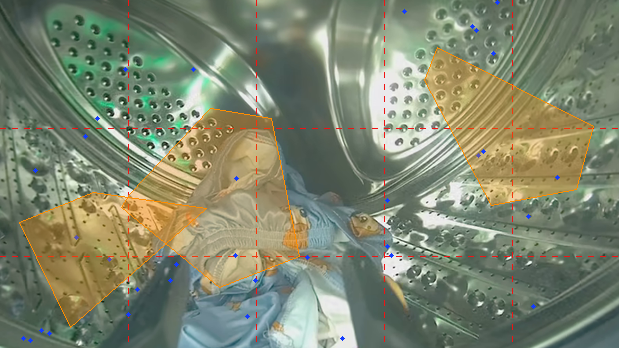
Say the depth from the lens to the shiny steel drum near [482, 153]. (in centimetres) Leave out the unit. 36.9
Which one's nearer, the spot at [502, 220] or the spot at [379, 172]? spot at [502, 220]
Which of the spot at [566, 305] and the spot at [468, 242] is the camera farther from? spot at [468, 242]
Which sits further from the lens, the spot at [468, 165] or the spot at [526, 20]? spot at [468, 165]
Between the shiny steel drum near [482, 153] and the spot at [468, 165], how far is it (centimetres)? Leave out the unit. 1.6
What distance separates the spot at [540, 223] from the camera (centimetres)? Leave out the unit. 29.4
